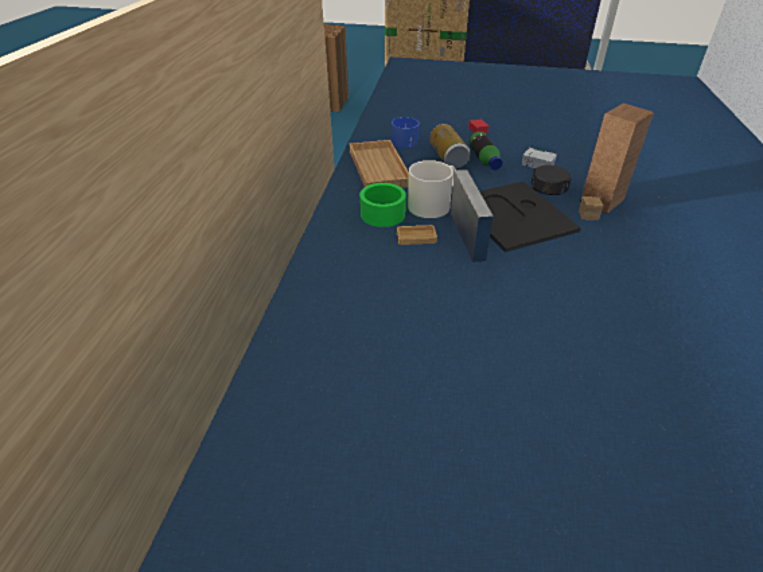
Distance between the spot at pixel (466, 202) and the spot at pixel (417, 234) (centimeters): 11.8
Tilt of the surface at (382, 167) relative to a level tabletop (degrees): 0
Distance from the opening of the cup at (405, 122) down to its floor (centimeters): 4.9
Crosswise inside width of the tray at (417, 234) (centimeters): 3.7
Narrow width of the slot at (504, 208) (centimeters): 5.0
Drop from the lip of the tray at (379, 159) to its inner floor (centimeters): 1.8
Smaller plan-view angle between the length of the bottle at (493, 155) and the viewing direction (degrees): 11
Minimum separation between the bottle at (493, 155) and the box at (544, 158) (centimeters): 5.6
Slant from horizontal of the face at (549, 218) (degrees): 0
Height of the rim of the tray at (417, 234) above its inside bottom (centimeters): 0.8
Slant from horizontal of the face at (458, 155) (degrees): 90
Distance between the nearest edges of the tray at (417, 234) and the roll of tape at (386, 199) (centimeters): 2.4
